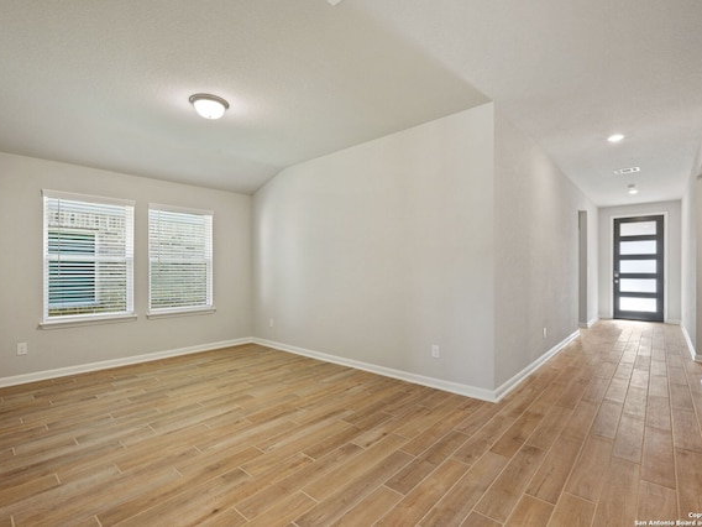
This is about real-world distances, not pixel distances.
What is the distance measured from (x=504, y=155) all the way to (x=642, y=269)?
7027mm

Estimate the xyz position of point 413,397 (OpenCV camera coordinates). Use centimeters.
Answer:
(59, 127, 333)

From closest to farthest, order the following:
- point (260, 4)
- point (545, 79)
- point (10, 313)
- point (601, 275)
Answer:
point (260, 4) → point (545, 79) → point (10, 313) → point (601, 275)

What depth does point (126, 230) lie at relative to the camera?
4648 millimetres

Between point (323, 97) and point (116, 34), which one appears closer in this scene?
point (116, 34)

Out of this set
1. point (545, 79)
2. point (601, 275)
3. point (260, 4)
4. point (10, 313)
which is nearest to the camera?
point (260, 4)

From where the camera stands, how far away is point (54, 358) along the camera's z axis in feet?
13.2

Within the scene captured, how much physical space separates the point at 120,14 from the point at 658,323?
33.3 feet

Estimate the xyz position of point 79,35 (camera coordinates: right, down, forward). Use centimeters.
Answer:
(-181, -152, 231)

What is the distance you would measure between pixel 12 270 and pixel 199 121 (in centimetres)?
264

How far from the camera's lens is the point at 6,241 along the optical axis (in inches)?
148

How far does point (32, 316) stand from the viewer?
12.8ft

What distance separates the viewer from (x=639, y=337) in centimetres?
616

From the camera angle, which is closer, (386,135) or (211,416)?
(211,416)

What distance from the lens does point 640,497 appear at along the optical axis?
1893 millimetres

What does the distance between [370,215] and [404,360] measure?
5.59 feet

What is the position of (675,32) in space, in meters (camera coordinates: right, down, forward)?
(2.09, -1.48, 2.30)

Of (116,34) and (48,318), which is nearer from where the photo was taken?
(116,34)

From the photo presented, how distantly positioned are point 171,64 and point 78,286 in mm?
3101

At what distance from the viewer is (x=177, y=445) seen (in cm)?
245

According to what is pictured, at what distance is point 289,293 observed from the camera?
17.2 feet

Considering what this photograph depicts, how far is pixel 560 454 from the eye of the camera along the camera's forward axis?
2.32 m

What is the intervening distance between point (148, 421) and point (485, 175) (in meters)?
3.61
